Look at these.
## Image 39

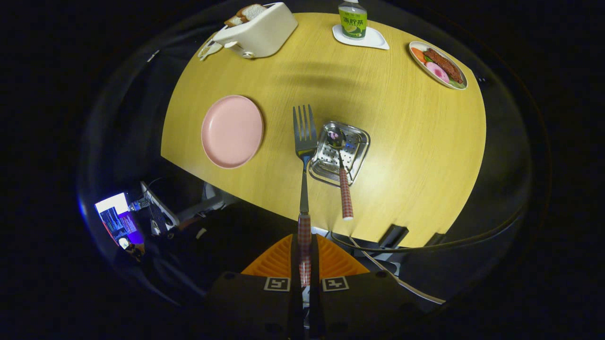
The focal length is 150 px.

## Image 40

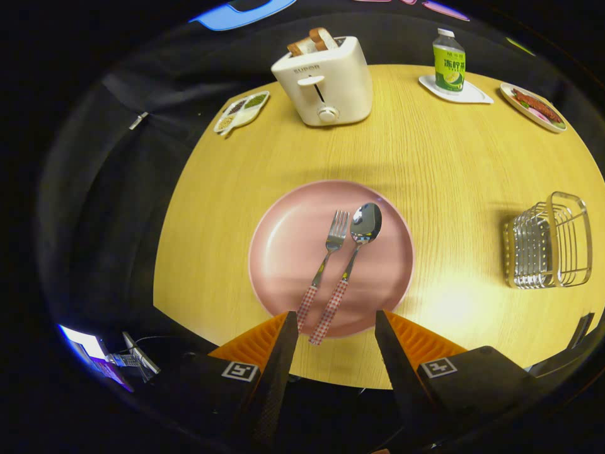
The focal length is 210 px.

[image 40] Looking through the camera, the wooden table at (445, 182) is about 0.22 m away.
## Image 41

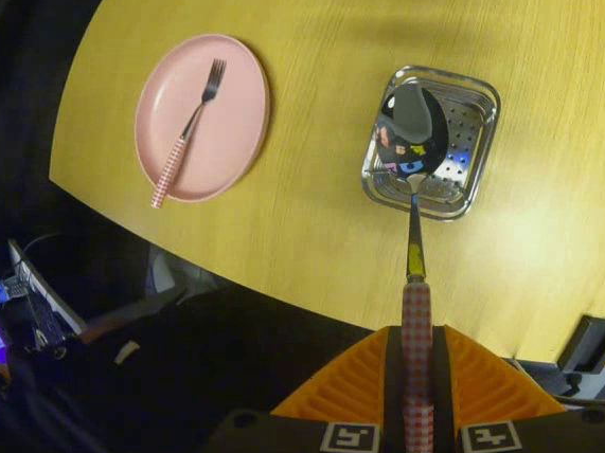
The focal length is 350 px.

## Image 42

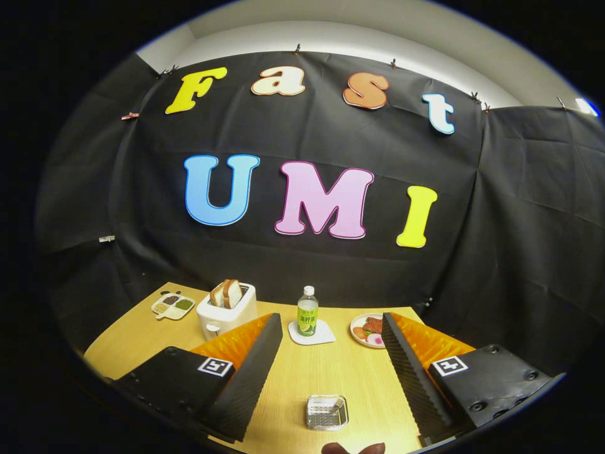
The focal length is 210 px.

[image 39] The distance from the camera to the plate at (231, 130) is 0.36 m.
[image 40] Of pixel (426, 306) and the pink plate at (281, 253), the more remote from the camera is the pink plate at (281, 253).
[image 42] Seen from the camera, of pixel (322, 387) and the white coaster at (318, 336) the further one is the white coaster at (318, 336).
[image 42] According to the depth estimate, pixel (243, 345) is 0.10 m from the camera.
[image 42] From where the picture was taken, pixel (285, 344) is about 0.54 m away.
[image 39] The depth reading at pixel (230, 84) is 0.33 m.
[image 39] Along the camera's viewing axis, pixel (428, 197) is 0.28 m out.
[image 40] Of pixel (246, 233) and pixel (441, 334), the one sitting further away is pixel (246, 233).
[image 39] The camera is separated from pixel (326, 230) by 0.36 m.
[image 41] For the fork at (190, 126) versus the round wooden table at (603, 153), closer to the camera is the round wooden table.
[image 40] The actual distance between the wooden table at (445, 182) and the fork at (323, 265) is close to 0.20 m.
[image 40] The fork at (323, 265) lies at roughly 0.25 m from the camera.
